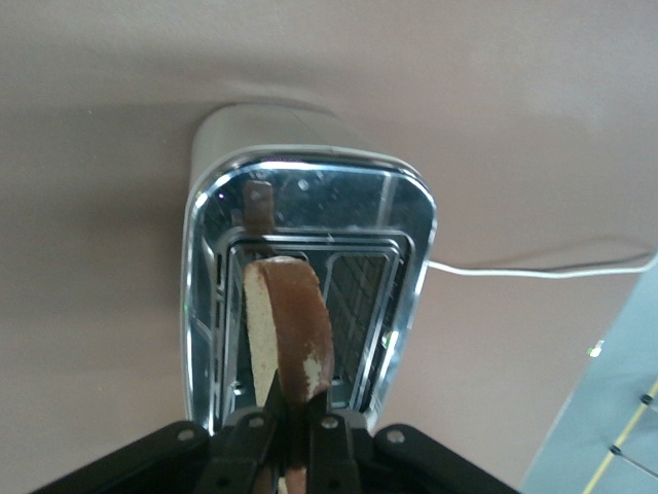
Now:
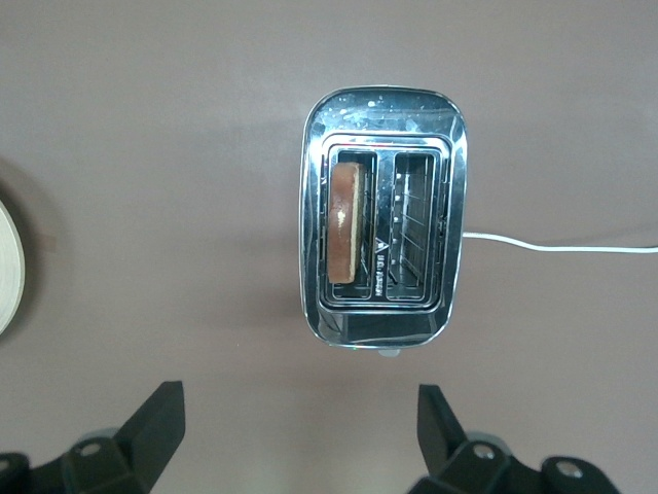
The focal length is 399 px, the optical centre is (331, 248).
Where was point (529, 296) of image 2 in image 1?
[443, 317]
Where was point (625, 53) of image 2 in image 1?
[593, 61]
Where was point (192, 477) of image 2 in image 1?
out of view
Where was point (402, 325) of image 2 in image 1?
hidden
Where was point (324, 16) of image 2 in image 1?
out of view
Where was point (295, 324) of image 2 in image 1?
[179, 362]
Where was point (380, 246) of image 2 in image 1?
hidden
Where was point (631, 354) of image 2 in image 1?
[519, 358]
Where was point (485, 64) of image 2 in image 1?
[443, 53]
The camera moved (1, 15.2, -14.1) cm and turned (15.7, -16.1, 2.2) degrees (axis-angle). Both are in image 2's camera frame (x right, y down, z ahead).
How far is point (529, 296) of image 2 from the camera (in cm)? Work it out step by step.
In image 1: (443, 317)
Lens distortion: small
Corrected for the turn = (443, 317) rotated by (-15.7, 16.1, -2.2) degrees = (604, 451)
Disparity in y = 451 - 296 = 155 px
Pixels from centre = 451 - 248 = 203 px
Depth = (focal length × move down - pixels from centre × move ahead) / disparity = (399 × 15.2 - 203 × (-14.1)) / 155 = (6064.8 - (-2862.3)) / 155 = 8927.1 / 155 = 57.6 cm
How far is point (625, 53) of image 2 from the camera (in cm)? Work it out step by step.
In image 1: (593, 61)
Lens distortion: small
Corrected for the turn = (593, 61) rotated by (-15.7, 16.1, -2.2) degrees = (746, 139)
Disparity in x = 746 - 625 = 121 px
Pixels from centre = 746 - 331 = 415 px
Depth = (focal length × move right - pixels from centre × move ahead) / disparity = (399 × 1 - 415 × (-14.1)) / 121 = (399 - (-5851.5)) / 121 = 6250.5 / 121 = 51.7 cm
